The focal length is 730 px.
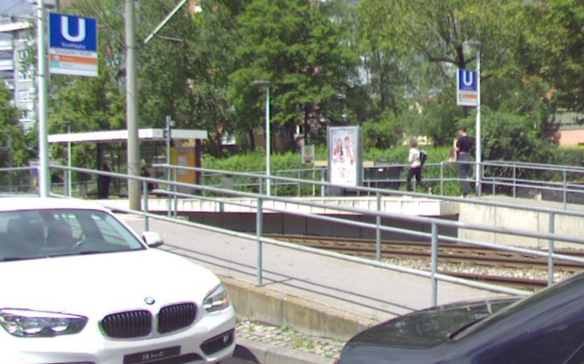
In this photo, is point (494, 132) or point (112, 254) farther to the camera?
point (494, 132)

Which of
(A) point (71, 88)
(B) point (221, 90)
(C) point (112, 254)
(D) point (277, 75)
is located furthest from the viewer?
(A) point (71, 88)

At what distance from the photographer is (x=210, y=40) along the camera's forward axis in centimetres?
5466

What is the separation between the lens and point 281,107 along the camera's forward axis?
166 ft

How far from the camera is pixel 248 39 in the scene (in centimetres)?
5486

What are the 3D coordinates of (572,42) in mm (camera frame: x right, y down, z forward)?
(9215, -4506, 22888)

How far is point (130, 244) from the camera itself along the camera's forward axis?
21.8 feet

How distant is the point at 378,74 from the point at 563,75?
41965mm

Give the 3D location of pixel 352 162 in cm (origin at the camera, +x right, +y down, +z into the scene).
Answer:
(191, -59, 2272)

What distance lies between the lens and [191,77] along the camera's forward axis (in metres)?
55.3

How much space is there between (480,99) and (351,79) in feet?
148

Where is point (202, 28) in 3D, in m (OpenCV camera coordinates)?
(-7.49, -12.93, 65.72)

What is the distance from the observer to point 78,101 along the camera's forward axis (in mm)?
59460

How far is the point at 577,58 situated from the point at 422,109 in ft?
110

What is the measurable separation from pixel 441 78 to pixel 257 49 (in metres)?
14.2

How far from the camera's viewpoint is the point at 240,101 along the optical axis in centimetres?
5079

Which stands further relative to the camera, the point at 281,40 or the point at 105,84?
the point at 105,84

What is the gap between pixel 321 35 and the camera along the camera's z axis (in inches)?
2011

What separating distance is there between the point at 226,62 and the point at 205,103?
143 inches

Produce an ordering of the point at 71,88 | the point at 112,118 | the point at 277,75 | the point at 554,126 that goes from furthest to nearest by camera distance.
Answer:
the point at 71,88
the point at 554,126
the point at 112,118
the point at 277,75

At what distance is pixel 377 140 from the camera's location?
5238 cm

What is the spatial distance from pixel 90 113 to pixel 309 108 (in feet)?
57.0

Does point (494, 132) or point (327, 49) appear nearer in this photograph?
point (494, 132)
